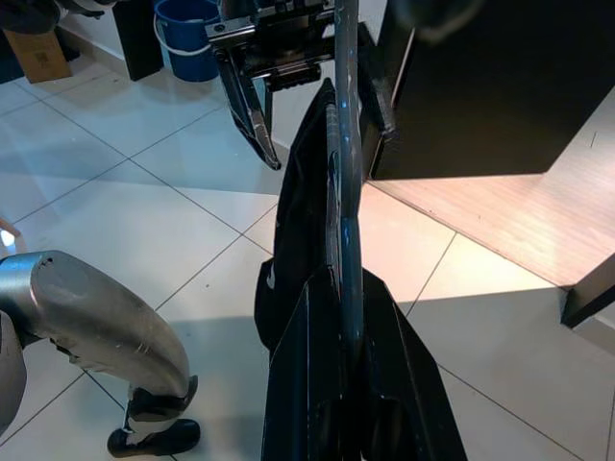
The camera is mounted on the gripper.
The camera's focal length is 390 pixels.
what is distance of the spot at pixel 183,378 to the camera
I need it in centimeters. About 53.9 centimeters.
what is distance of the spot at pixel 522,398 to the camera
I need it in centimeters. About 91.8 centimeters.
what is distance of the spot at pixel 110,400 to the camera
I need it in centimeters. About 86.0 centimeters.
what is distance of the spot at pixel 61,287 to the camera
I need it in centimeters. About 34.8 centimeters.
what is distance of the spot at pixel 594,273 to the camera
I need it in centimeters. About 105.9 centimeters.
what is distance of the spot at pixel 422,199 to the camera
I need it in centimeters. About 132.9 centimeters.
